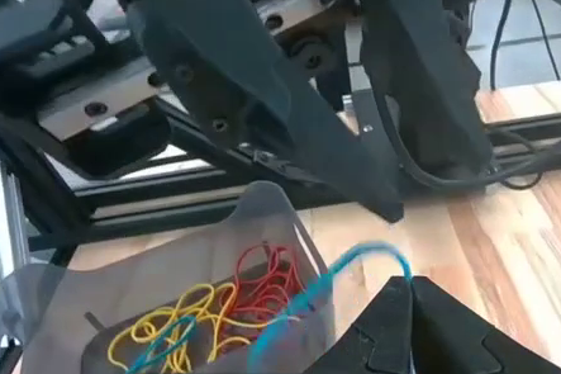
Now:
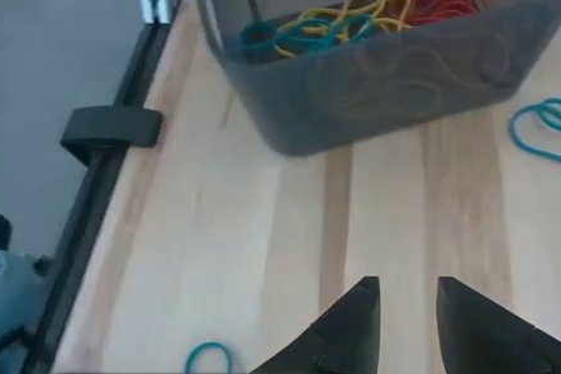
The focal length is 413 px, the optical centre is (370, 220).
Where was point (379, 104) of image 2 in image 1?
out of view
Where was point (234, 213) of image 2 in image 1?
out of view
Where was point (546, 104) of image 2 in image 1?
hidden
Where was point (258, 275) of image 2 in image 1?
out of view
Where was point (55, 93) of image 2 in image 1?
hidden
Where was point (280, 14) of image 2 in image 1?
[123, 318]
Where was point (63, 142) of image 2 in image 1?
out of view
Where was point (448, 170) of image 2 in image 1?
out of view
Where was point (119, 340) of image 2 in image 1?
out of view
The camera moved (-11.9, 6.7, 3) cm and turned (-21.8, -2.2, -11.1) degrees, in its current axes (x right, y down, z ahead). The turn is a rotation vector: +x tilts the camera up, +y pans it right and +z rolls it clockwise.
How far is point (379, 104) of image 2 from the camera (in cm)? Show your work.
Match in image 1: out of view, so can't triangulate
Depth by eye ≈ 23.0 cm
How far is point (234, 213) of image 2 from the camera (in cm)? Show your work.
Match in image 1: out of view, so can't triangulate
Depth by eye ≈ 23.8 cm
